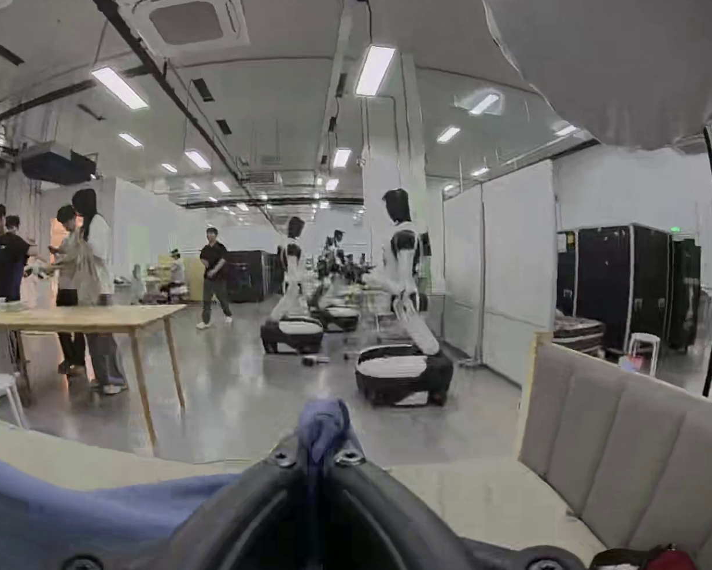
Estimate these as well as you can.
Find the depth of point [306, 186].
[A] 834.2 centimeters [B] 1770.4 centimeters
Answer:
[A] 834.2 centimeters
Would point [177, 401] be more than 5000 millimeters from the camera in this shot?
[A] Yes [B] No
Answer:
[B] No
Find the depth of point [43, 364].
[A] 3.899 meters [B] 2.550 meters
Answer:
[B] 2.550 meters
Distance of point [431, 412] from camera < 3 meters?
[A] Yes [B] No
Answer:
[A] Yes
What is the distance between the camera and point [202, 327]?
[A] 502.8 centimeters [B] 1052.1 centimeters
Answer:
[A] 502.8 centimeters
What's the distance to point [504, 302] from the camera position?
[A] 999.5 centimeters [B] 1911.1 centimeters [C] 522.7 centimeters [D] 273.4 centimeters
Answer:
[D] 273.4 centimeters
